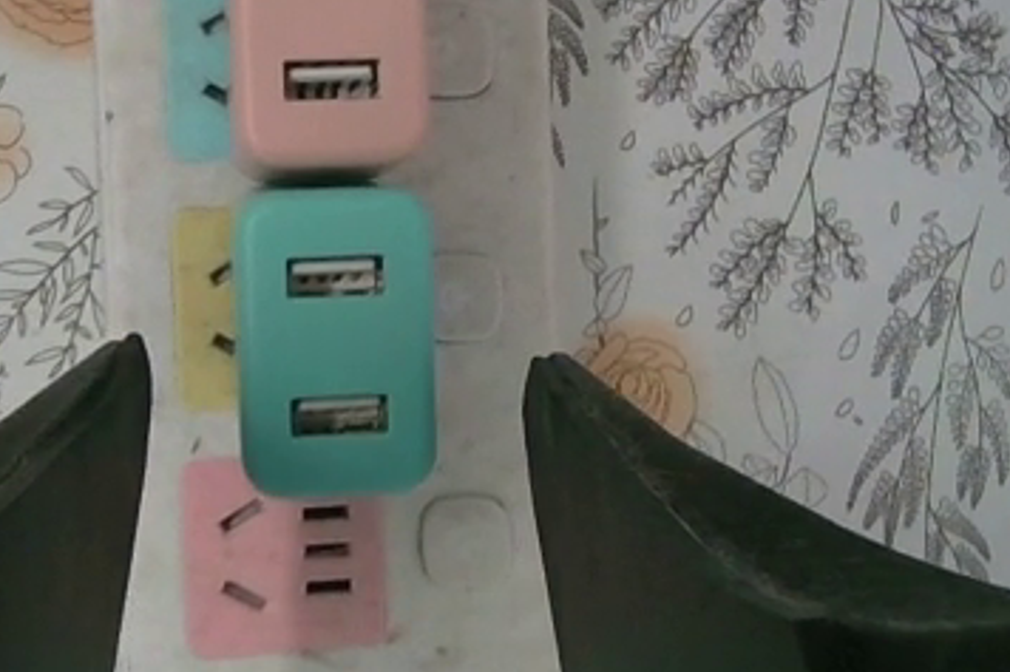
If you faced the camera, which of your ears, right or left, would be nearer to the teal cube-shaped charger plug @ <333, 262>? Right.
If this image were displayed mirrored, would the teal cube-shaped charger plug @ <333, 262> show up on the right or left half? Right.
